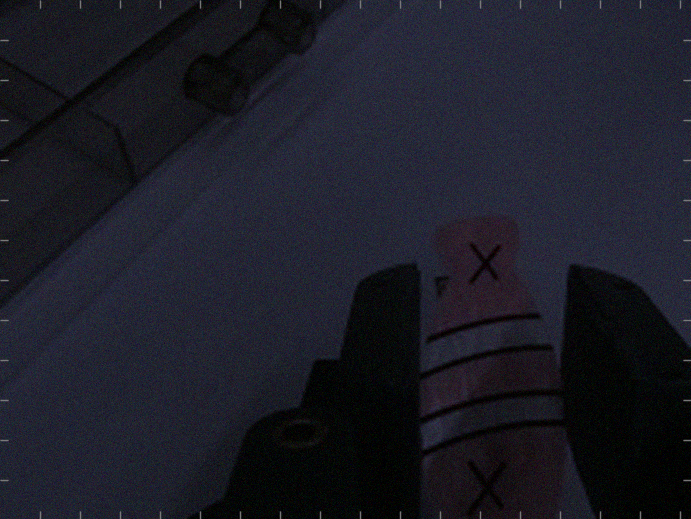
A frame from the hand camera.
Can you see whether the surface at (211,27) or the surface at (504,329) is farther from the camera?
The surface at (211,27)
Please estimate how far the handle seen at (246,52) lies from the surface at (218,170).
2.7 cm
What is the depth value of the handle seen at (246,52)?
16.0 cm
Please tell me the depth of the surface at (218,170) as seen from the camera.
16.4 cm
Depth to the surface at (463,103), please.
17.6 cm
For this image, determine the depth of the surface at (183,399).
13.3 cm
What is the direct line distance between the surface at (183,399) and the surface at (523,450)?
6.8 cm
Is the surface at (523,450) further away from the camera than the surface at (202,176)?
No
